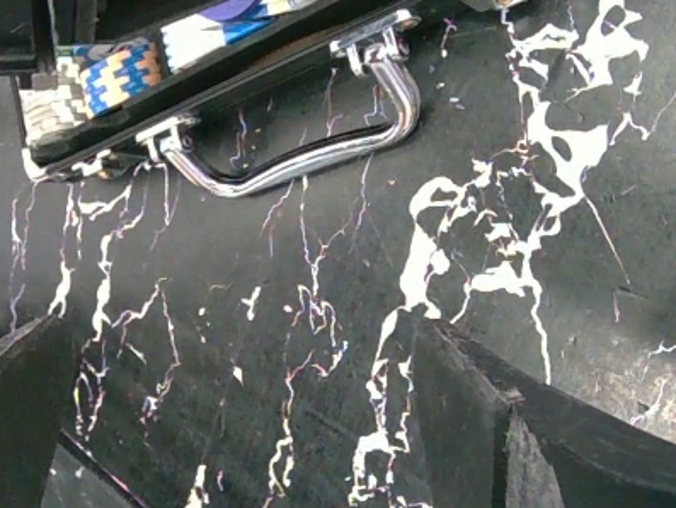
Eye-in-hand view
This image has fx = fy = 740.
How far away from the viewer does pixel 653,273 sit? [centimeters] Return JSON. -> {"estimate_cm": 24.1}
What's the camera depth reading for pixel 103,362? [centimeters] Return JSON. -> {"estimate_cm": 38.7}
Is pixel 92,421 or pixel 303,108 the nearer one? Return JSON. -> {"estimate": "pixel 303,108"}
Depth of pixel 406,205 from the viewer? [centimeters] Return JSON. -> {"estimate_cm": 28.5}
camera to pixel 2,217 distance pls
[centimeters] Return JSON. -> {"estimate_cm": 42.9}
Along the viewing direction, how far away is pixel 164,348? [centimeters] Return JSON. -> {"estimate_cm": 36.1}
